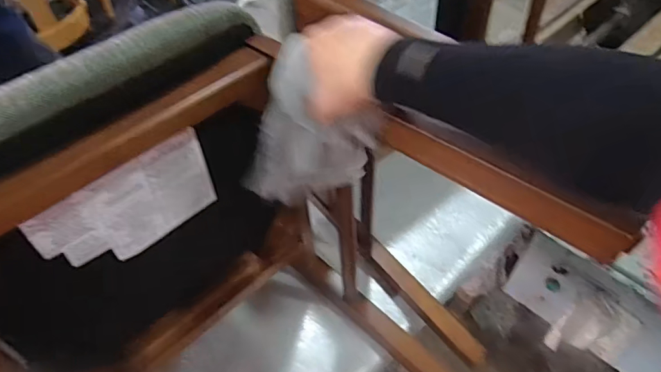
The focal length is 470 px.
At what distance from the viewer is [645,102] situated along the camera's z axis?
10.96 inches

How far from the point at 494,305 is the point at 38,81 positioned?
59.83 inches

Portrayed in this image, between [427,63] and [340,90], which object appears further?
[340,90]

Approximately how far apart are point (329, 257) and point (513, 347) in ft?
3.223

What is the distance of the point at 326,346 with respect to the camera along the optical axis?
77.8cm

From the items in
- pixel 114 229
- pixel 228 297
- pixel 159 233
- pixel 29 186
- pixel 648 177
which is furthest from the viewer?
pixel 228 297

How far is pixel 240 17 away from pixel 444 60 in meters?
0.272

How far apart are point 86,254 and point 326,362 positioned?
421 mm

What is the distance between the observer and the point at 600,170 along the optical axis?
1.008 feet

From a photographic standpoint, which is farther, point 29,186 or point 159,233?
point 159,233

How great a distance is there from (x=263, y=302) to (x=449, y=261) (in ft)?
1.178

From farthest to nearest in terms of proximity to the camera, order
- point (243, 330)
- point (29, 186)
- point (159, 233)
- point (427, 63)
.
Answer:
point (243, 330) > point (159, 233) > point (29, 186) > point (427, 63)

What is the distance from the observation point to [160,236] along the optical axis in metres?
0.588

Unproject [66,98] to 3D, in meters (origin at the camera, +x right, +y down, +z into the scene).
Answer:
(-0.233, -0.077, 0.410)

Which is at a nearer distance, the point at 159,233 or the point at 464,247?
the point at 159,233

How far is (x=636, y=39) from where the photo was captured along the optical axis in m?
1.606

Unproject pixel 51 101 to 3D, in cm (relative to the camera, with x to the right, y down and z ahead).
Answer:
(-24.2, -7.4, 40.3)

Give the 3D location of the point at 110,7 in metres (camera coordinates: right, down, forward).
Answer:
(-1.139, -0.926, 2.413)

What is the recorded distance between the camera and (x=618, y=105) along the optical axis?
0.288 metres

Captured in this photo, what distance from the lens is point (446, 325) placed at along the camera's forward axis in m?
0.776

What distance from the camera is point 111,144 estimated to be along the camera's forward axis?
0.421 metres

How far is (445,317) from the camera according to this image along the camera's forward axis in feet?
2.574

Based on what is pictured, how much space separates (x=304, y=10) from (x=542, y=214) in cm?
41.6
